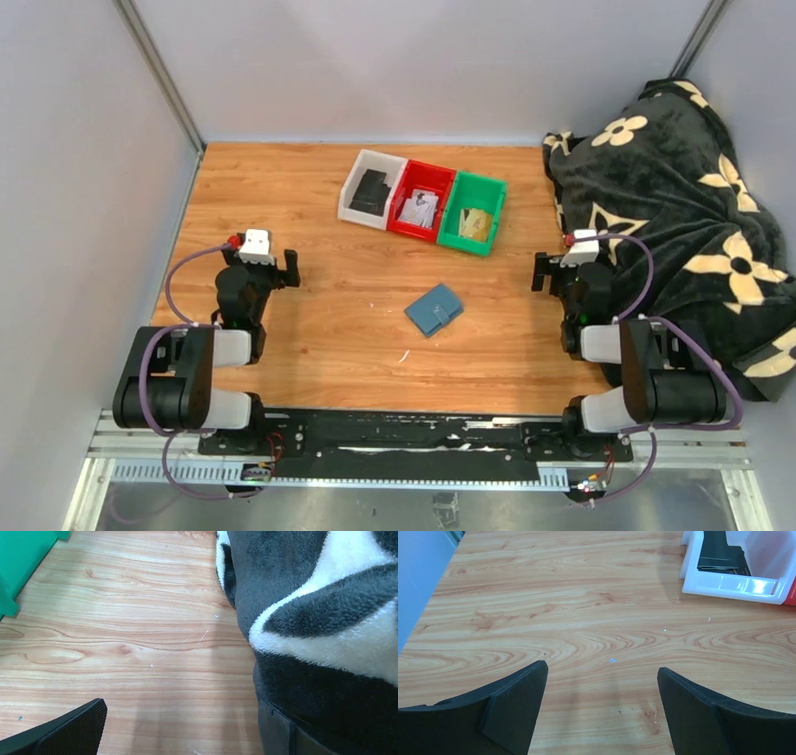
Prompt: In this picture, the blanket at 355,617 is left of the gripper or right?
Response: right

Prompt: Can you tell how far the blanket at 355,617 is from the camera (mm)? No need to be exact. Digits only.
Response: 83

